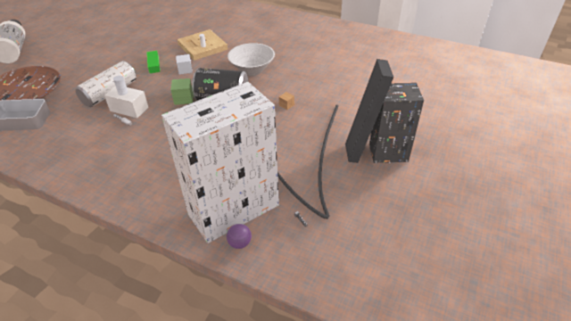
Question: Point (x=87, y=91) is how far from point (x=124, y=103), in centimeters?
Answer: 9.1

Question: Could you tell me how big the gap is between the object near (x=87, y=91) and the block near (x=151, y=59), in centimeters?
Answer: 4.2

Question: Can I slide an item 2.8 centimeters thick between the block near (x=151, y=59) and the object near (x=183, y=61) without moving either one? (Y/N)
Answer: Y

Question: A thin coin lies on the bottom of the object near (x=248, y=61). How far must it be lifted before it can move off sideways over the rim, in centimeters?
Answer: 4.4

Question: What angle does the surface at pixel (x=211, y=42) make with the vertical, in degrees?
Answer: 90

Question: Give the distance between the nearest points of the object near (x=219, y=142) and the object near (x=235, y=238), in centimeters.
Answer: 1.1

